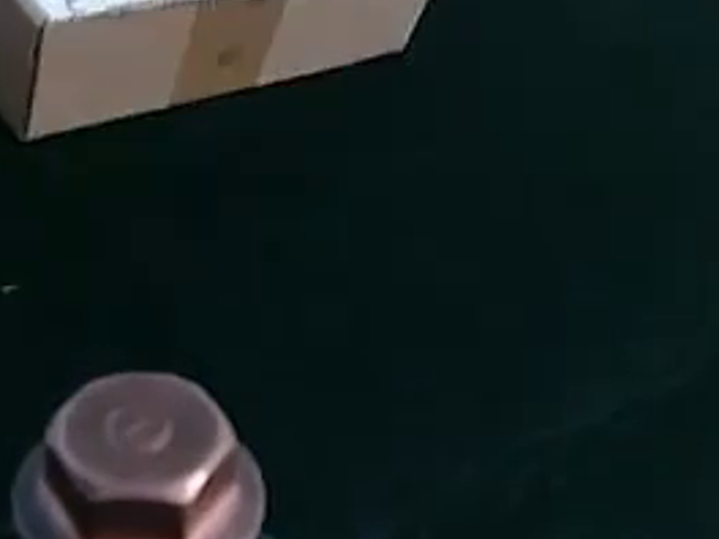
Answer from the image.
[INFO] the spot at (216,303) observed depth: 39.3 centimeters
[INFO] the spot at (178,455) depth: 10.7 centimeters
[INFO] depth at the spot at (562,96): 54.6 centimeters
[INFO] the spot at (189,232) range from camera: 40.9 centimeters
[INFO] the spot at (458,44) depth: 54.6 centimeters
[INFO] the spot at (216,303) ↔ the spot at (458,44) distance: 20.7 centimeters
